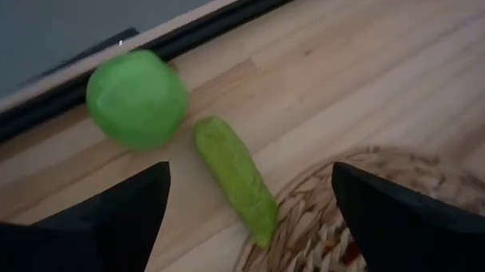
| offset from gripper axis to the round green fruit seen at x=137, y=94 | 8 cm to the left, 2 cm up. |
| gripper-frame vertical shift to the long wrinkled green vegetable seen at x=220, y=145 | 4 cm down. |
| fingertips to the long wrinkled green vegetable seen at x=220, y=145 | 13 cm. |
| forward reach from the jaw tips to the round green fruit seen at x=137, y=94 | 9 cm. |
